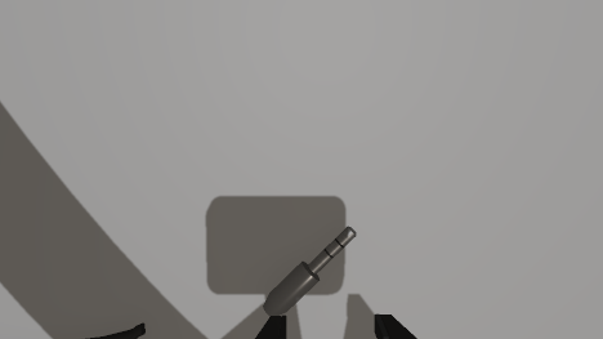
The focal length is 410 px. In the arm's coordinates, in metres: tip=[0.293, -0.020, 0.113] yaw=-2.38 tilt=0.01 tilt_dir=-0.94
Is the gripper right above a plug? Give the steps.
Plug: pixel (304, 277)
Going straight down, the gripper lands at: (321, 267)
Gap right in the image ~ -0.009 m
Gap up in the image ~ -0.001 m
Image right, in the arm's axes = (cos(yaw), sin(yaw)) = (cos(-2.38), sin(-2.38)) = (-0.724, -0.690)
Image up, in the arm's axes = (-sin(yaw), cos(yaw)) = (0.690, -0.724)
Move = gap right * image right + gap up * image up = -0.009 * (-0.724, -0.690) + (-0.001) * (0.690, -0.724) = (0.006, 0.007) m
New position = tip + move = (0.293, -0.020) + (0.006, 0.007) = (0.299, -0.013) m
Distance to move = sqrt(0.006**2 + 0.007**2) = 0.009 m
Lined up (within 0.02 m)? 0.009 < 0.02, so yes
